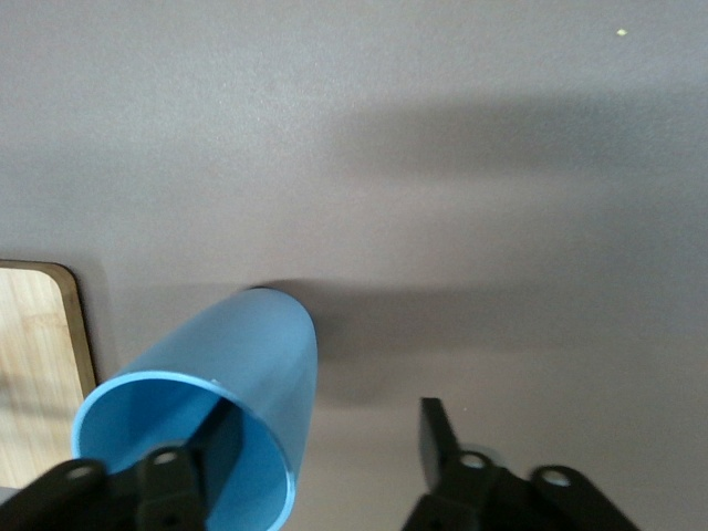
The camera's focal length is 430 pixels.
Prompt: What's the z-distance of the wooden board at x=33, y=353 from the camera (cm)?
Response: 24.8 cm

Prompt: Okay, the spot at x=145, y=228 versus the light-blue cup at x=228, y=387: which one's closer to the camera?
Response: The light-blue cup at x=228, y=387

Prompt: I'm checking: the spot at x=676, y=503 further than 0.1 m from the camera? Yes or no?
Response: Yes

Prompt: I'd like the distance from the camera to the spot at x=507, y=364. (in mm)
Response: 235 mm

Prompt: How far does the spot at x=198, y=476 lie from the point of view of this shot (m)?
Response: 0.119 m

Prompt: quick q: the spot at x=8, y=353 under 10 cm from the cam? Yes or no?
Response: No

